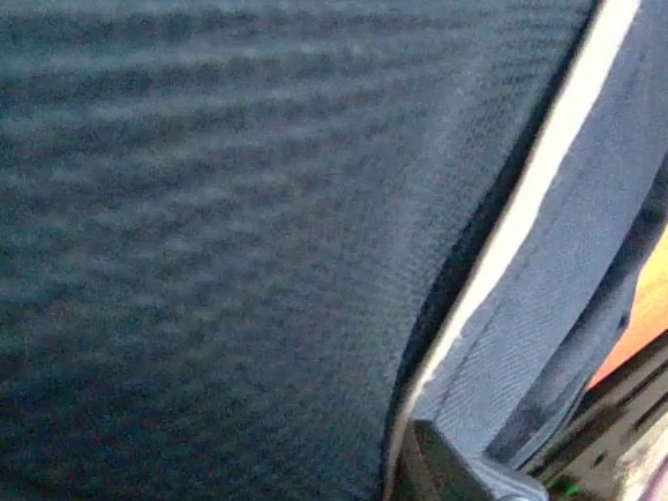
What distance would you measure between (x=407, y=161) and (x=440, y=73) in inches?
0.49

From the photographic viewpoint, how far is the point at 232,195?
0.065 meters

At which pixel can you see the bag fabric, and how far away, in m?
(175, 128), 0.058 m

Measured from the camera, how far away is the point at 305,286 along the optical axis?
2.97 inches

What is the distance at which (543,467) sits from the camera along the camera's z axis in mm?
331

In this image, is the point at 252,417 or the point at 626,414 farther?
the point at 626,414

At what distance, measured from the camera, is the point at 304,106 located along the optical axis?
6.8 centimetres

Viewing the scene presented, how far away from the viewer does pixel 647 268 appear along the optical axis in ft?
1.265

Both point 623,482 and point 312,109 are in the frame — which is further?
point 623,482

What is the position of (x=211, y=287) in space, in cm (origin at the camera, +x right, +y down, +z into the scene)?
(-1.3, 0.4, 6.5)

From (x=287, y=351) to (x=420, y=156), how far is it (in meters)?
0.032

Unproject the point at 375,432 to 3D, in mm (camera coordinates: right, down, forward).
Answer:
(6, 26, 91)

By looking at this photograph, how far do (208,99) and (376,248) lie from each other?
0.033 meters

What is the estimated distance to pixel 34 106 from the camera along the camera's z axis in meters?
0.050

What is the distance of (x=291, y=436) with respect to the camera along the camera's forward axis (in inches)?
3.06

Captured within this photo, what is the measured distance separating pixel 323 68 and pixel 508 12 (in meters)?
0.038

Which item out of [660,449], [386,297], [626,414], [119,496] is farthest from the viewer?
[660,449]

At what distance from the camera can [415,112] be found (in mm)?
83
